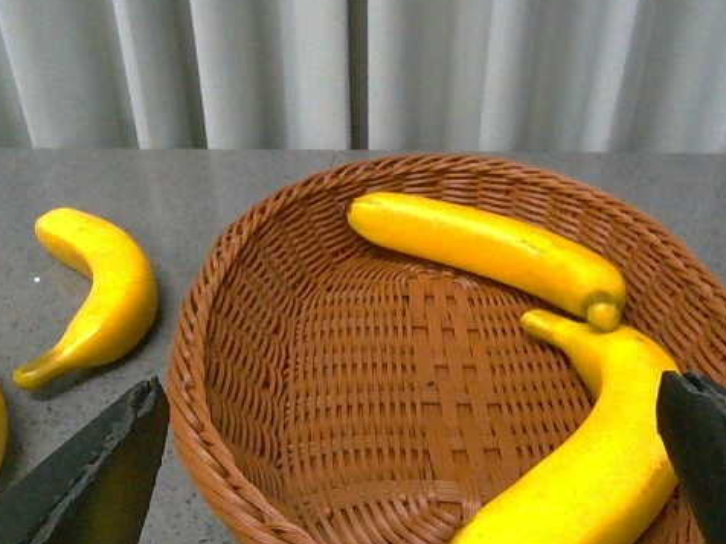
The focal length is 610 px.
the spot at pixel [713, 355] z-depth ... 27.8 centimeters
the spot at pixel [253, 291] range from camera ... 34.0 centimeters
the spot at pixel [624, 186] depth from viewpoint ... 55.8 centimeters
the spot at pixel [9, 214] distance to camera ... 51.4 centimeters
